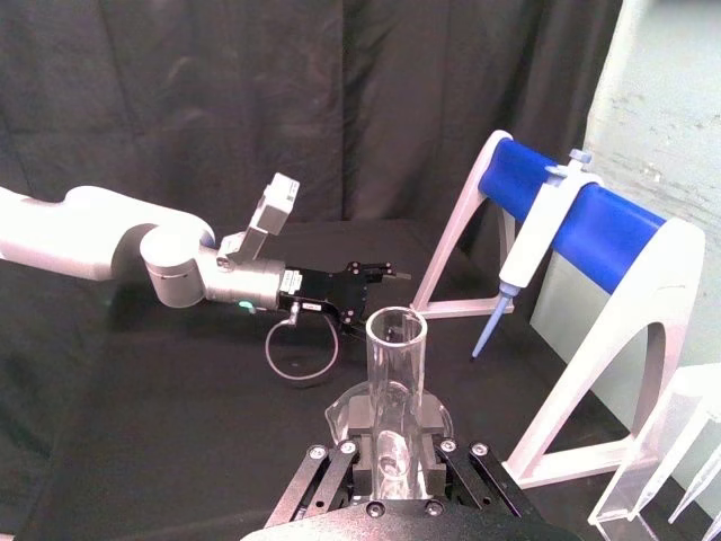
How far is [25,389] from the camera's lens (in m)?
0.98

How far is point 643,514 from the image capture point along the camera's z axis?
1.346 feet

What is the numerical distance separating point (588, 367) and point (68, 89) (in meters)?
0.85

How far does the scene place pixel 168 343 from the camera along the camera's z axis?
0.57 metres

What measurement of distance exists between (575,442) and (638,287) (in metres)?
0.24

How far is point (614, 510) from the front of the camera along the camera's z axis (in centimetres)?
39.4

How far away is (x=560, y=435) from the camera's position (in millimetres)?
500

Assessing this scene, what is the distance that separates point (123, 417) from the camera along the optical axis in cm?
46.9

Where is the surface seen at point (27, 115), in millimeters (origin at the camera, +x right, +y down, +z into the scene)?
(-555, -261, 734)

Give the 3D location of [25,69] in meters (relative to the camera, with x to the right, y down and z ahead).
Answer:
(-0.532, -0.322, 0.700)

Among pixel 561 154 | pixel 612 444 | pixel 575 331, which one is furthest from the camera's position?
pixel 575 331

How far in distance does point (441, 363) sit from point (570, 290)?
1.823ft

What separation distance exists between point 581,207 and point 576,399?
170 mm

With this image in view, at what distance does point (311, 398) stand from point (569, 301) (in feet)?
2.40

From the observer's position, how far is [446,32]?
0.79 metres

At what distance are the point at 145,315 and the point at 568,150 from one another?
835 mm

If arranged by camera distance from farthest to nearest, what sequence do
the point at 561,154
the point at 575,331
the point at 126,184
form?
1. the point at 575,331
2. the point at 561,154
3. the point at 126,184

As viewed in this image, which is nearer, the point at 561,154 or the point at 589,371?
the point at 589,371

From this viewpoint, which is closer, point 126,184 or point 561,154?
point 126,184

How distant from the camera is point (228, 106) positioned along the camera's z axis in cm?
77.9

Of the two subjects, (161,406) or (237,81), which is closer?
(161,406)

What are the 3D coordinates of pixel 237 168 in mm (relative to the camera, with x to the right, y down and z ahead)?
(-232, -195, 840)

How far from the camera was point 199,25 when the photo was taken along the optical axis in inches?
27.97
